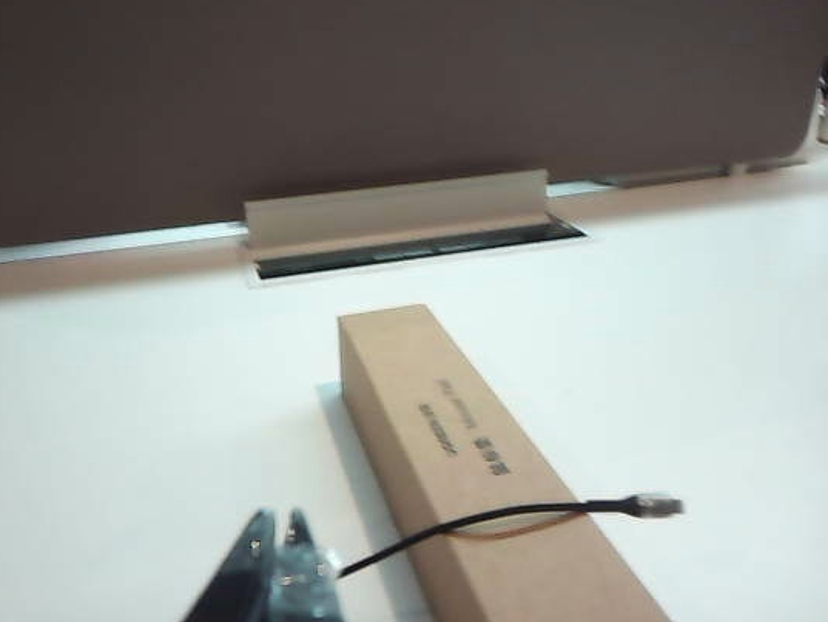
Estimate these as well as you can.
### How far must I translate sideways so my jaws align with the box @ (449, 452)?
right by 5.9 centimeters

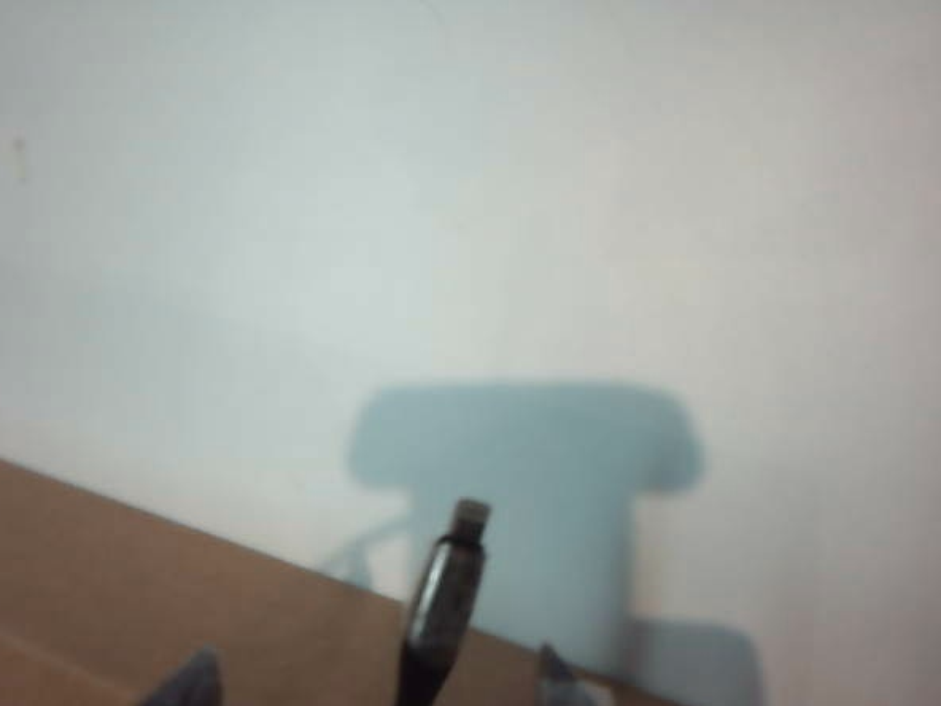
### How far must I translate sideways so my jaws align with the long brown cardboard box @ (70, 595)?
left by 7.4 centimeters

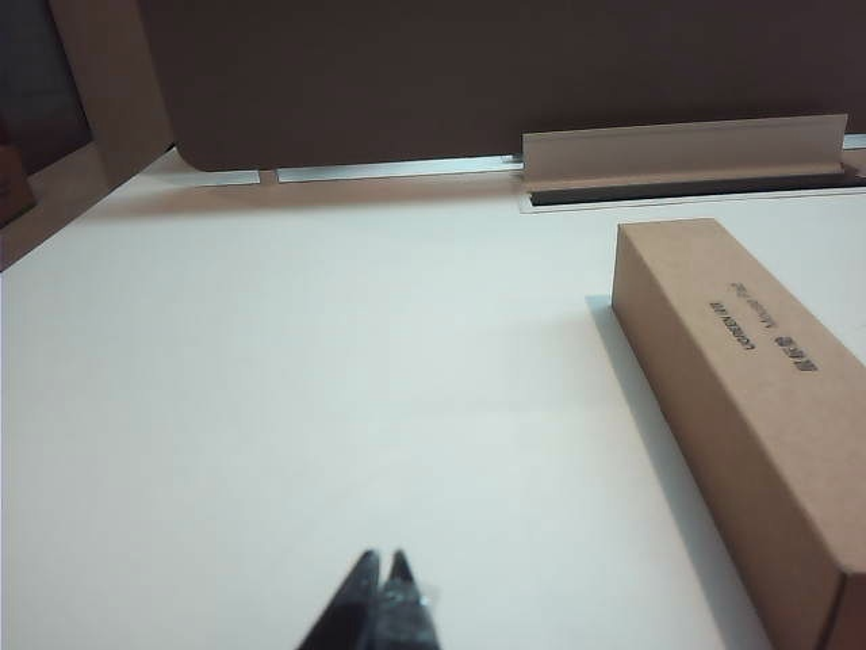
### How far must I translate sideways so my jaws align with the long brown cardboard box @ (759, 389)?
right by 14.2 centimeters

